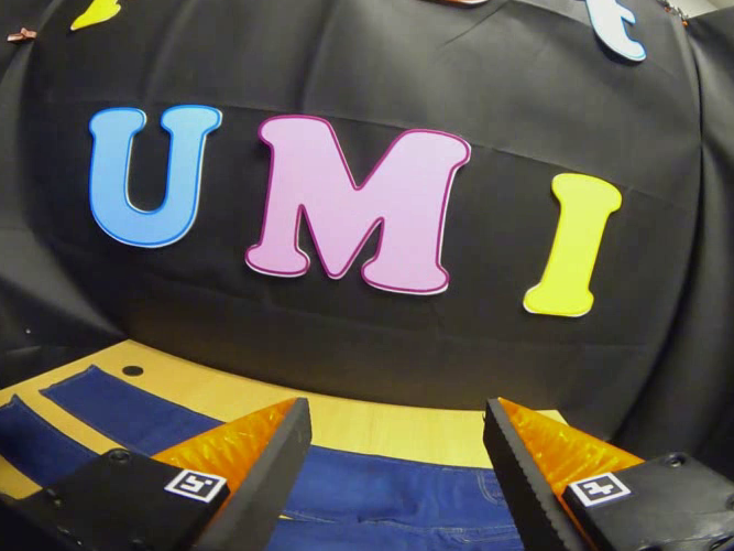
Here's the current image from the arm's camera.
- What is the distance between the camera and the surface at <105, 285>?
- I'd estimate 652 mm.
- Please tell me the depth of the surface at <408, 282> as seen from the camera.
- Its depth is about 592 mm.
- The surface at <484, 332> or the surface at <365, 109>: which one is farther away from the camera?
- Probably the surface at <484, 332>.
